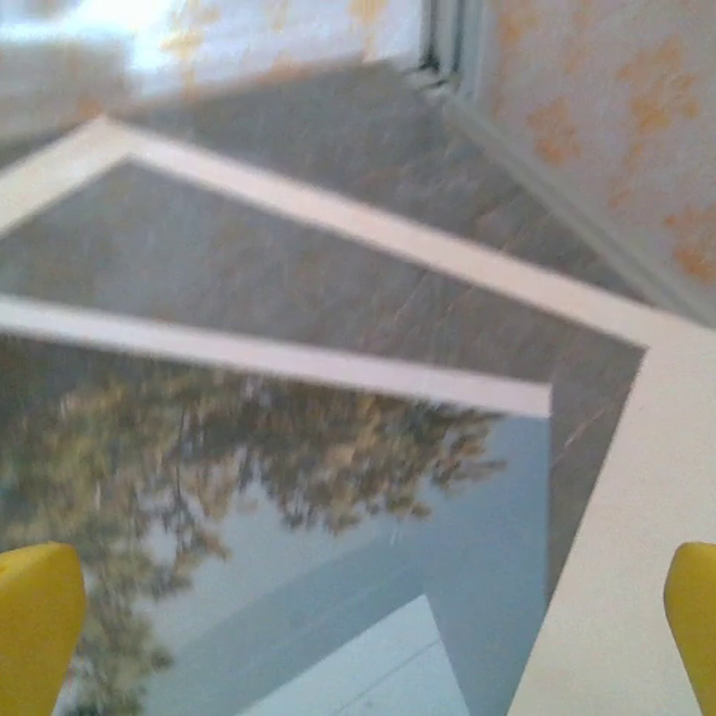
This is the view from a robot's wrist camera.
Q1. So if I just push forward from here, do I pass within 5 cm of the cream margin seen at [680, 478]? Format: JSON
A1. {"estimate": false}

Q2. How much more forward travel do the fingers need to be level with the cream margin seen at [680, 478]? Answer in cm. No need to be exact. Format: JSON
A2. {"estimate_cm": 10}

